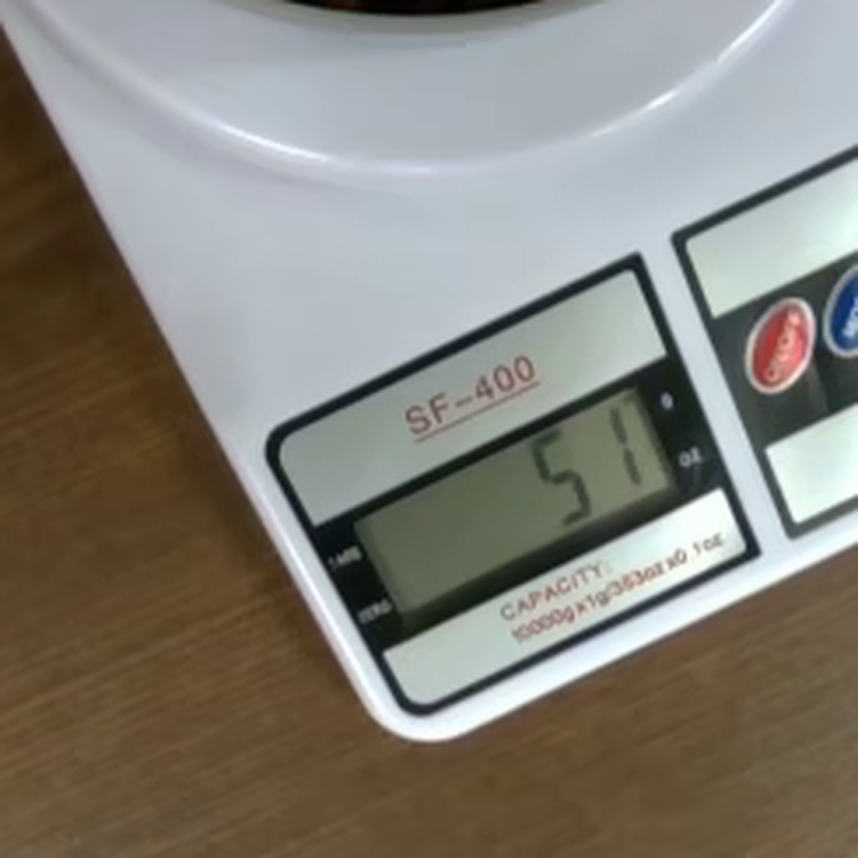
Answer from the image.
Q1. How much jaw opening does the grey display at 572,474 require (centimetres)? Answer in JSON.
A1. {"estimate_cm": 1.7}

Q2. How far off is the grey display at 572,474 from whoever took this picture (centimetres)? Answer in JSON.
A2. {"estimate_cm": 19.0}

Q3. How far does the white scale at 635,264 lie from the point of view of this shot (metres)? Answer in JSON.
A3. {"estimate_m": 0.181}

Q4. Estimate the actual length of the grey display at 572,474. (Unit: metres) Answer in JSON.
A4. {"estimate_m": 0.051}

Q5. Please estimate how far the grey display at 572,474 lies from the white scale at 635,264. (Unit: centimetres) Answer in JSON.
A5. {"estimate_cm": 3.5}

